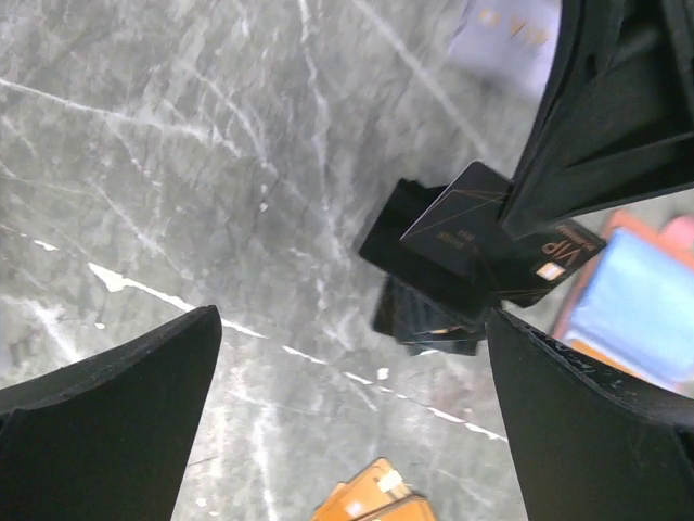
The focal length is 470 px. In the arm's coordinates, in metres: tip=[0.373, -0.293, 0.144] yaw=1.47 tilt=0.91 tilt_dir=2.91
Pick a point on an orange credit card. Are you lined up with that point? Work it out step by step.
Orange credit card: at (376, 487)
Spot straight below the gripper: (324, 296)
Error right in the image ~ 0.033 m
Error up in the image ~ -0.118 m
Image right, in the arm's axes = (cos(yaw), sin(yaw)) = (cos(1.47), sin(1.47)) = (0.101, 0.995)
Image up, in the arm's axes = (-sin(yaw), cos(yaw)) = (-0.995, 0.101)
Move = error right * image right + error up * image up = 0.033 * (0.101, 0.995) + (-0.118) * (-0.995, 0.101) = (0.121, 0.021) m
New position = tip + move = (0.373, -0.293) + (0.121, 0.021) = (0.494, -0.272) m
Distance to move = sqrt(0.121**2 + 0.021**2) = 0.123 m
Lined up (within 0.02 m)? 0.123 >= 0.02, so no
